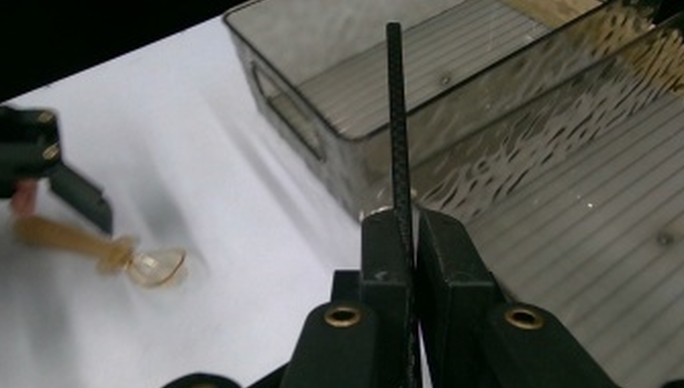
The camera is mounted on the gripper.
point <511, 319> distance from lens (mm):
66
which nearer point <633, 270> vs point <107, 88>:
point <633, 270>
point <107, 88> distance from point <633, 270> (mm):
417
point <535, 25> depth (mm):
370
point <258, 62> depth estimate (mm):
271
range to point <456, 45> (mm):
366
real distance point <511, 319> to point <258, 62> (mm):
239
distance point <495, 252> to point <535, 25> (mm):
227
